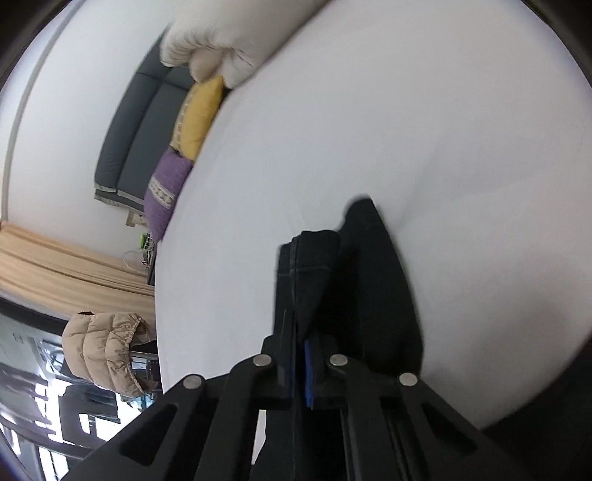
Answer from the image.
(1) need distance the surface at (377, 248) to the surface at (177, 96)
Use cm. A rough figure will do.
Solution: 171
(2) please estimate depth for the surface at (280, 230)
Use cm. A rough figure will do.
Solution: 21
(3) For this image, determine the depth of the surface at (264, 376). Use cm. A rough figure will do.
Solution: 7
